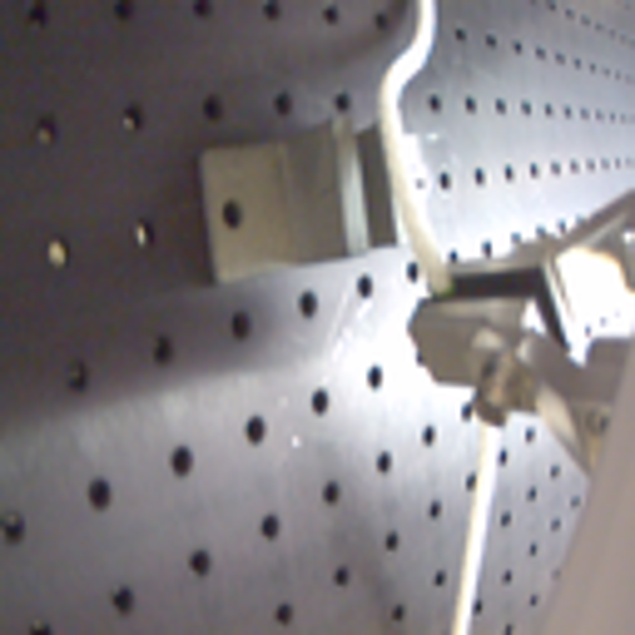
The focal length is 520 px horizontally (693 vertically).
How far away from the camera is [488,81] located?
22.6 cm

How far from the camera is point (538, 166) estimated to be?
0.825ft

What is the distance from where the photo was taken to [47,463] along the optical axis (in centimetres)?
12.0

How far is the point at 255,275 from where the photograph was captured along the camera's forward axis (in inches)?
5.97

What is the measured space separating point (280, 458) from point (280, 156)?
71 millimetres

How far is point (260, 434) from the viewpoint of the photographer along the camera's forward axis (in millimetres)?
160

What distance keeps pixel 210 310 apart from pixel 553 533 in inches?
8.77

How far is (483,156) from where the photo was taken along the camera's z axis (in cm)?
22.3

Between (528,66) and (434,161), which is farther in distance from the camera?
(528,66)

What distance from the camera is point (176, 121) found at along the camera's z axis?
140 mm

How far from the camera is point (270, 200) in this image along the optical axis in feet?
0.51

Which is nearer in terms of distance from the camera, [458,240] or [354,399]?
[354,399]

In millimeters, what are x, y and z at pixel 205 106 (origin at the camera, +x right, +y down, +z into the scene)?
(-35, -49, 151)

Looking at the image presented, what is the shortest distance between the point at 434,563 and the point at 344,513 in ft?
0.18

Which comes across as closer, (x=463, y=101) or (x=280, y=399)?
(x=280, y=399)

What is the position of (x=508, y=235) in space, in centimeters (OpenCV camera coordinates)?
(8.8, -3.0, 23.4)

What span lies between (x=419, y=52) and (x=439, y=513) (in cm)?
13.8

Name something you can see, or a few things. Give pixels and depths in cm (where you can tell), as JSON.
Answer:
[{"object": "fixture", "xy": [285, 200], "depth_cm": 15.7}, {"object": "cable", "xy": [399, 151]}]
